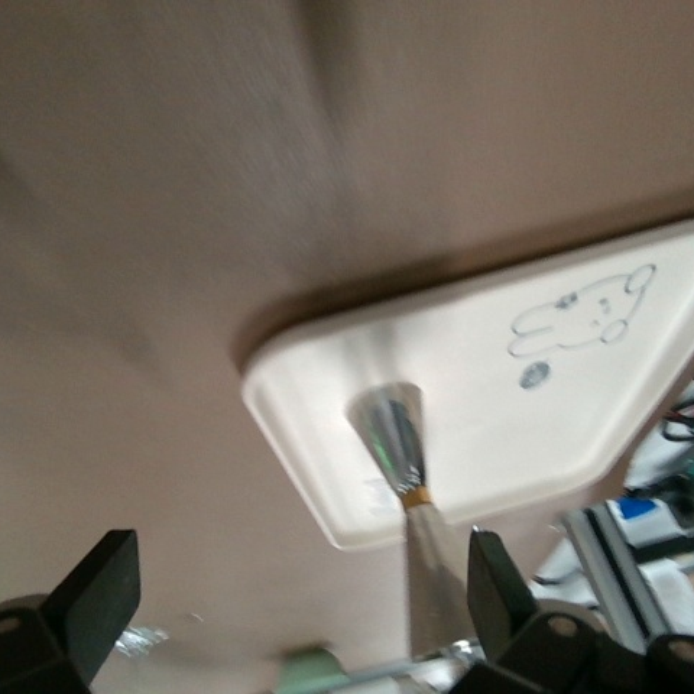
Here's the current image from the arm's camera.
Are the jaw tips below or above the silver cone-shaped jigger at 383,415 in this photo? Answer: In the photo, the jaw tips are below the silver cone-shaped jigger at 383,415.
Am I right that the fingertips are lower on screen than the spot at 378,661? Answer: No.
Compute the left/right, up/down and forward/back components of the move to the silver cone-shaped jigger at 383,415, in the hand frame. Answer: 3.2 centimeters right, 2.2 centimeters up and 11.4 centimeters forward, relative to the hand.
